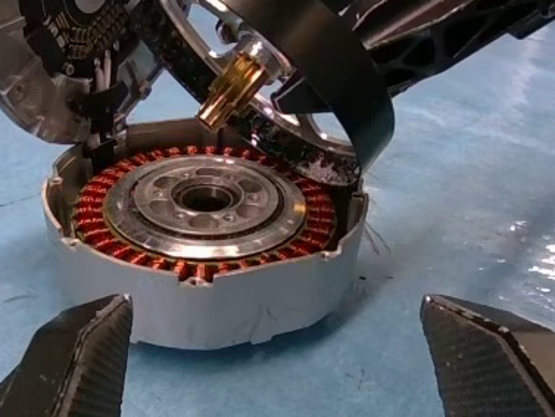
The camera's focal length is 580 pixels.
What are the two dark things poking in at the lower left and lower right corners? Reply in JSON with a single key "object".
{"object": "gripper fingers"}

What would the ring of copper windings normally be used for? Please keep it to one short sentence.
It carries electric current to create a magnetic field that makes a motor turn.

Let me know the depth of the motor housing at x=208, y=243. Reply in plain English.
Somewhere near 5.9 inches.

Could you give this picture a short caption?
Opened-up electric motor on a blue surface

